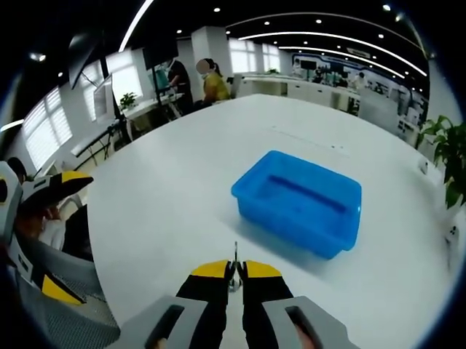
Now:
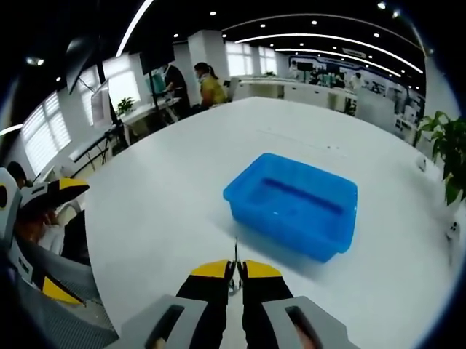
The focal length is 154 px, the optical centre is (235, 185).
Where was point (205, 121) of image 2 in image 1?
[209, 117]
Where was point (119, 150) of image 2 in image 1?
[121, 146]
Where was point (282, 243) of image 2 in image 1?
[288, 240]
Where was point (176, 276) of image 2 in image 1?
[180, 273]
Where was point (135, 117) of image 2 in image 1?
[138, 112]
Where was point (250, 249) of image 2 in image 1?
[256, 245]
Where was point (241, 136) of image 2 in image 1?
[246, 133]
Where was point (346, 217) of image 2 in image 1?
[350, 216]
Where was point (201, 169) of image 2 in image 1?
[206, 165]
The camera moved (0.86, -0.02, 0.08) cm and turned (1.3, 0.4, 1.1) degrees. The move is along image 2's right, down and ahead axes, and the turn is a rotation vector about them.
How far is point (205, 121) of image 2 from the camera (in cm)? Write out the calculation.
Match in image 1: (209, 117)
Lens distortion: too large to triangulate
Depth by eye ≈ 62.2 cm
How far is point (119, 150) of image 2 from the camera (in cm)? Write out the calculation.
Match in image 1: (121, 146)
Lens distortion: too large to triangulate
Depth by eye ≈ 155.0 cm
